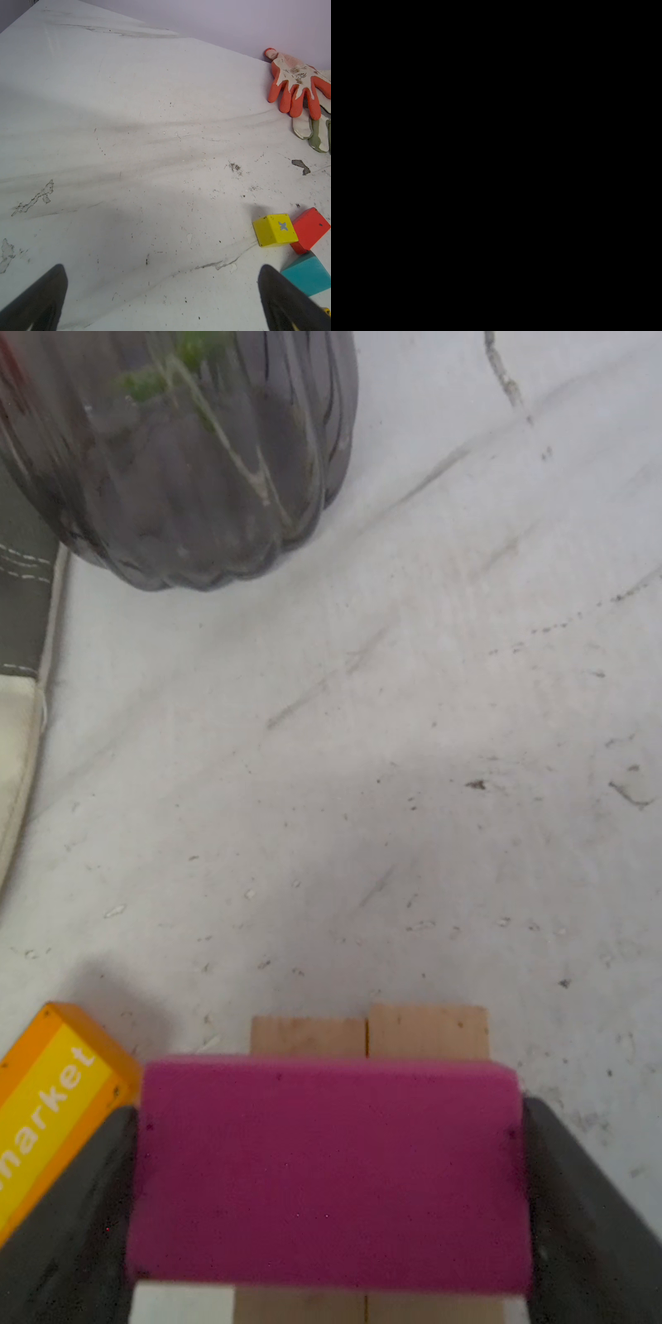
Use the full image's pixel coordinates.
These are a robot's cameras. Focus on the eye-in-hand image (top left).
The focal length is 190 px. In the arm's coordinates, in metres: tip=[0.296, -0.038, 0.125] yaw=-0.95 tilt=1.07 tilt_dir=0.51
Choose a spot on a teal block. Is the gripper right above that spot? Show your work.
Teal block: at (308, 276)
Going straight down, the gripper lands at: (140, 292)
Offset right in the image: about 0.176 m
Offset up in the image: about 0.012 m
Image right, in the arm's axes = (cos(yaw), sin(yaw)) = (cos(-0.95), sin(-0.95)) = (0.582, -0.813)
Image up, in the arm's axes = (-sin(yaw), cos(yaw)) = (0.813, 0.582)
Move = offset right * image right + offset up * image up = 0.176 * (0.582, -0.813) + 0.012 * (0.813, 0.582) = (0.112, -0.136) m
Goal = tip + move = (0.296, -0.038) + (0.112, -0.136) = (0.408, -0.174) m
Length of the move = sqrt(0.112^2 + (-0.136)^2) = 0.176 m
Lined up (within 0.02 m)? 0.176 >= 0.02, so no
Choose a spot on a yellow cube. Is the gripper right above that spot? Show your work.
Yellow cube: at (274, 230)
Going straight down, the gripper lands at: (140, 292)
Offset right in the image: about 0.140 m
Offset up in the image: about 0.052 m
Image right, in the arm's axes = (cos(yaw), sin(yaw)) = (cos(-0.95), sin(-0.95)) = (0.582, -0.813)
Image up, in the arm's axes = (-sin(yaw), cos(yaw)) = (0.813, 0.582)
Move = offset right * image right + offset up * image up = 0.140 * (0.582, -0.813) + 0.052 * (0.813, 0.582) = (0.124, -0.084) m
Goal = tip + move = (0.296, -0.038) + (0.124, -0.084) = (0.420, -0.122) m
Length of the move = sqrt(0.124^2 + (-0.084)^2) = 0.150 m
Lined up (within 0.02 m)? 0.150 >= 0.02, so no
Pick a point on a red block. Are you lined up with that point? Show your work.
Red block: at (311, 228)
Going straight down, the gripper lands at: (140, 292)
Offset right in the image: about 0.207 m
Offset up in the image: about 0.061 m
Image right, in the arm's axes = (cos(yaw), sin(yaw)) = (cos(-0.95), sin(-0.95)) = (0.582, -0.813)
Image up, in the arm's axes = (-sin(yaw), cos(yaw)) = (0.813, 0.582)
Move = offset right * image right + offset up * image up = 0.207 * (0.582, -0.813) + 0.061 * (0.813, 0.582) = (0.170, -0.133) m
Goal = tip + move = (0.296, -0.038) + (0.170, -0.133) = (0.466, -0.171) m
Length of the move = sqrt(0.170^2 + (-0.133)^2) = 0.216 m
Lined up (within 0.02 m)? 0.216 >= 0.02, so no
